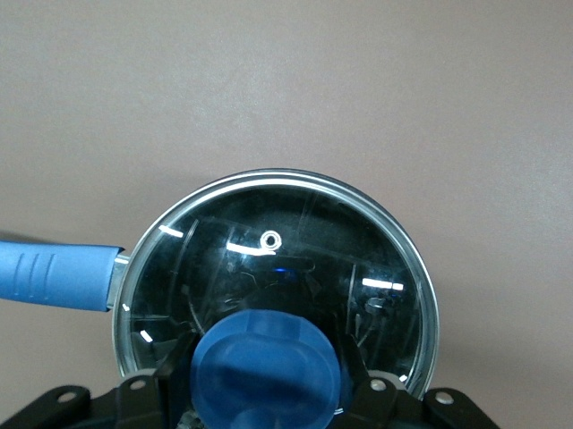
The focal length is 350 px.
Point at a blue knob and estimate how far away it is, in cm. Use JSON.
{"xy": [268, 365], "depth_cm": 12.8}
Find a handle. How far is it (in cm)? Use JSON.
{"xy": [55, 272], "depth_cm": 18.5}
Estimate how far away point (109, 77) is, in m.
0.259
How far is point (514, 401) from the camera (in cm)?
27.6
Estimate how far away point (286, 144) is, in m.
0.261
